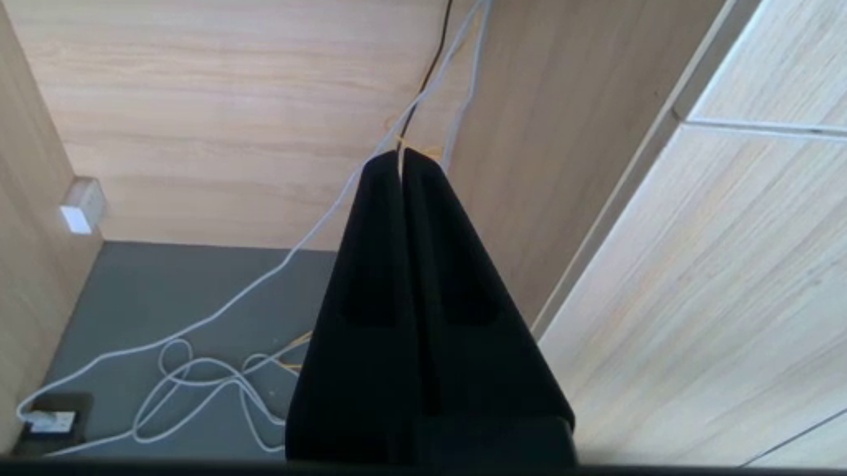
Tell me how wide the small white socket is. A rough figure will do. Write numbers in words. Answer: Three inches
From where this photo was taken, how far away is the small white socket? A rough figure will do. Write numbers in words. Answer: Thirty-nine inches
